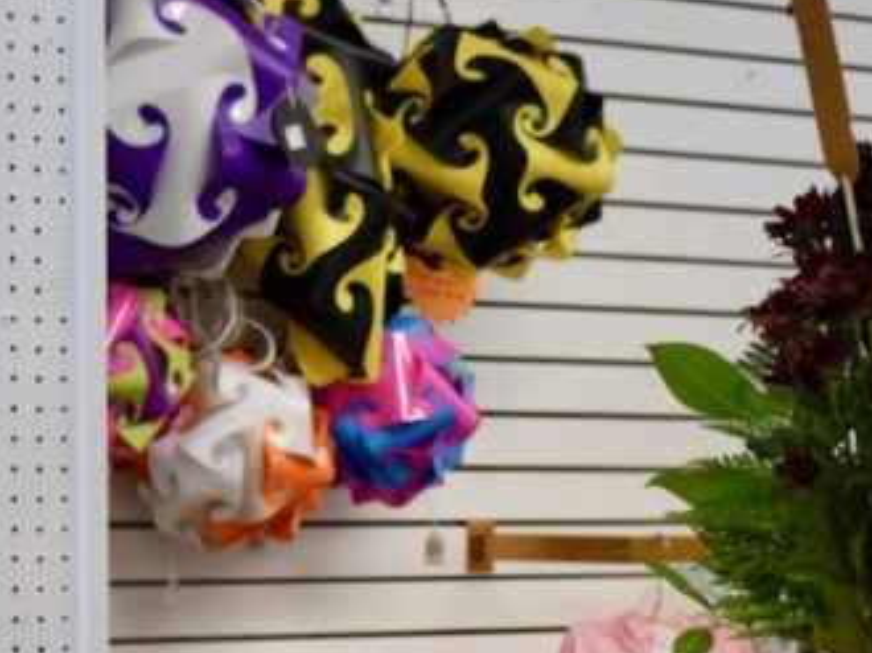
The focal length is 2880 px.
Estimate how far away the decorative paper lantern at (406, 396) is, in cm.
475.4
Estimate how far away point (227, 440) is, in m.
4.480
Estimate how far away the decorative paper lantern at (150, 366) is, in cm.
427.7
